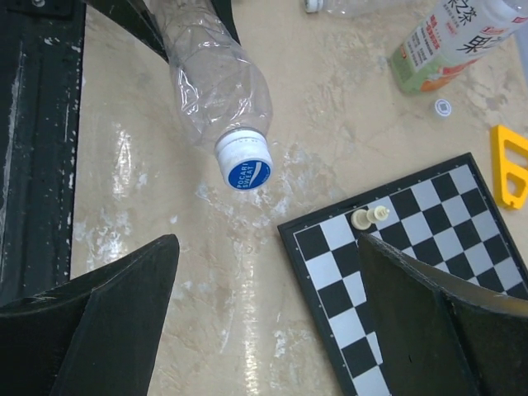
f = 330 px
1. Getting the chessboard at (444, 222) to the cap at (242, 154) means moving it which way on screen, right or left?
Left
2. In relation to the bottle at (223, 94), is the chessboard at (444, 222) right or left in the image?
Right
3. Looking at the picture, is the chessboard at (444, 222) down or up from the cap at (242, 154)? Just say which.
Down
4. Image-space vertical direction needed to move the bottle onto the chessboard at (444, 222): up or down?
Down
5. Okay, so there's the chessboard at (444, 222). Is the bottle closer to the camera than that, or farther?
Closer
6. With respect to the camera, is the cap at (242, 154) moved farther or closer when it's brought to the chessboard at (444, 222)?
Farther
